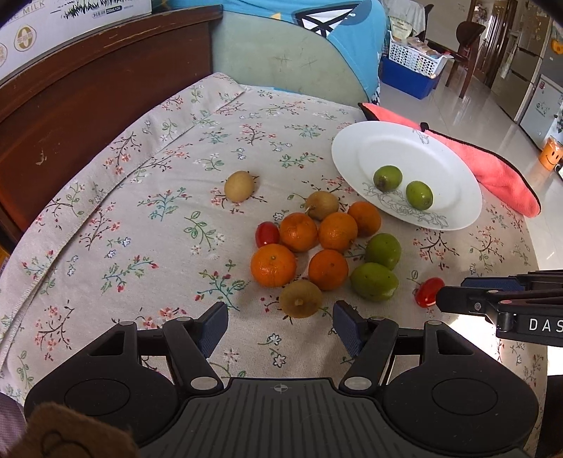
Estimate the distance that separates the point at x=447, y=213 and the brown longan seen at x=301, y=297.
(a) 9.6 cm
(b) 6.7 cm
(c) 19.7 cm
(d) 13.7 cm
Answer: c
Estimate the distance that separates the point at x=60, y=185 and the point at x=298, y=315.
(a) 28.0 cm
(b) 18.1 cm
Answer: a
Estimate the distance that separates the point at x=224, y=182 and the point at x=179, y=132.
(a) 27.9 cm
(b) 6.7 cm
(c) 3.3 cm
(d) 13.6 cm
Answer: d
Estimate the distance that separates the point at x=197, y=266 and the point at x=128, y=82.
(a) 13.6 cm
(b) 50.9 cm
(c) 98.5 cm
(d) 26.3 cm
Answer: d
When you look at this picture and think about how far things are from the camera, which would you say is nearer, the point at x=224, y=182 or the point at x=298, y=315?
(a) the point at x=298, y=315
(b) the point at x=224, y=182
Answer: a
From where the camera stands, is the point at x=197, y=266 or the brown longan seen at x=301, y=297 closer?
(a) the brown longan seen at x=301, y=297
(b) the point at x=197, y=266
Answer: a
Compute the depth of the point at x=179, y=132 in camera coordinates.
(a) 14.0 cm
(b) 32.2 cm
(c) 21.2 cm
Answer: b
